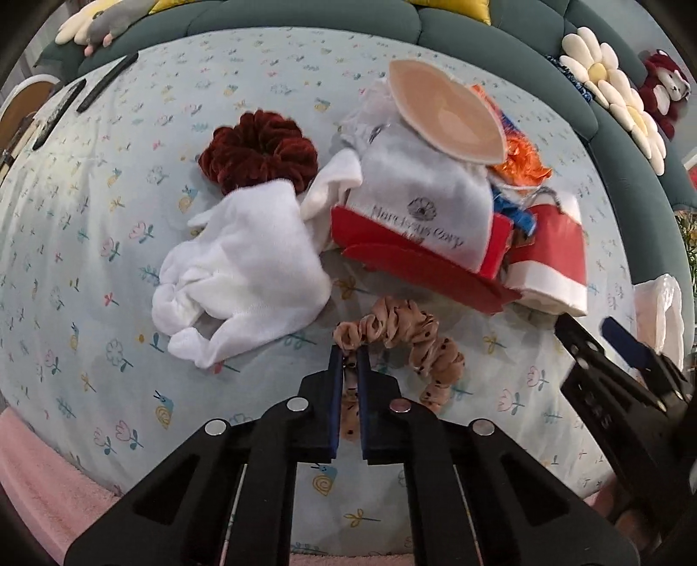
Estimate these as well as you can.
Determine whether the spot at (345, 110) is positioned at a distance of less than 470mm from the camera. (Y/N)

Y.

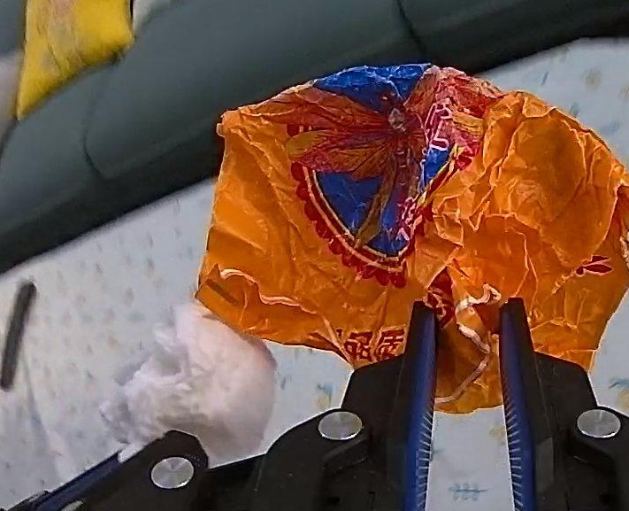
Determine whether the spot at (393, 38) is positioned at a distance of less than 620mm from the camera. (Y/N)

N.

